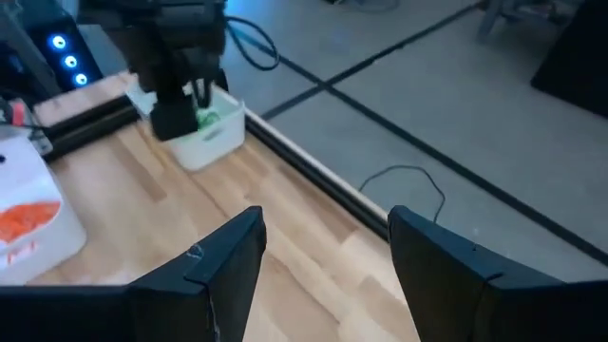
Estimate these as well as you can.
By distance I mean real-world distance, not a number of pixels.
<question>How far is point (164,119) away from point (34,85)?</question>
<answer>1.788 metres</answer>
<question>Point (249,154) is how far from the camera?</question>
<answer>0.552 metres</answer>
<question>Give me the depth of point (164,119).</question>
<answer>0.410 metres</answer>
<question>How far is point (34,85) from where the picture was taken?</question>
<answer>1.634 metres</answer>
<question>What distance separates point (408,189) from the camera?</question>
<answer>1.572 metres</answer>
<question>0.64 metres: is point (586,199) farther than that from the camera? Return a boolean.</question>
<answer>true</answer>
<question>which one closer to camera, point (114,266) or point (221,176)?</question>
<answer>point (114,266)</answer>
<question>Checking: how far is point (586,199) from point (408,189)?</question>
<answer>0.882 metres</answer>
